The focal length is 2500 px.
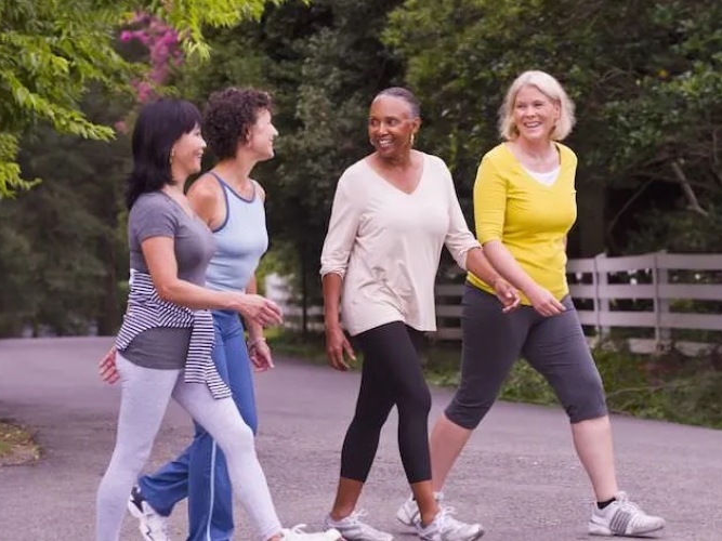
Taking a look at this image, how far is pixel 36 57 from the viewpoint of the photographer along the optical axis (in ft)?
54.0

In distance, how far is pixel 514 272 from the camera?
10.2 m

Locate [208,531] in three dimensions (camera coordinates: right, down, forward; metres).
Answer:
(-0.57, 0.98, 9.33)

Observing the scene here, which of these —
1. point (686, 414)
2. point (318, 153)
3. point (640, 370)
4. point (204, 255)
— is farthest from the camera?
point (318, 153)

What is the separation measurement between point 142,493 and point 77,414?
1147 centimetres

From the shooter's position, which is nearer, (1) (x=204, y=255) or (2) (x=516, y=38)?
(1) (x=204, y=255)

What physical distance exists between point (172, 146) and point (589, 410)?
2786mm

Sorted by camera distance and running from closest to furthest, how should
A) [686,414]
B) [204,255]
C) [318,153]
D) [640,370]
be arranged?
[204,255], [686,414], [640,370], [318,153]

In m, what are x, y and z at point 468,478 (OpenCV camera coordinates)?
(0.59, 1.15, 13.74)

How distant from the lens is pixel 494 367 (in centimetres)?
1070

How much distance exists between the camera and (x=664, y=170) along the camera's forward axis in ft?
95.9

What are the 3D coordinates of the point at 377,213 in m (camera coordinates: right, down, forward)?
(0.07, -0.23, 10.09)

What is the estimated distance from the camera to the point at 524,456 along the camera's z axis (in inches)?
608

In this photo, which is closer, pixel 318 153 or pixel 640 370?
pixel 640 370

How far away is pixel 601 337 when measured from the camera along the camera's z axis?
2987 cm

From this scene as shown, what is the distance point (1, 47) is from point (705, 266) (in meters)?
11.8

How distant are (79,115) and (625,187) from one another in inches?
647

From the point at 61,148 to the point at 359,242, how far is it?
225 ft

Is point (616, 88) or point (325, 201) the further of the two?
point (325, 201)

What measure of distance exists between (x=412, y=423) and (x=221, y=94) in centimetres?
156

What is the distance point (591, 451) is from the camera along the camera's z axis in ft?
35.1

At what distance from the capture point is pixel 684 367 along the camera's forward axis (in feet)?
85.5

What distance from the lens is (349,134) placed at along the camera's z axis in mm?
33873
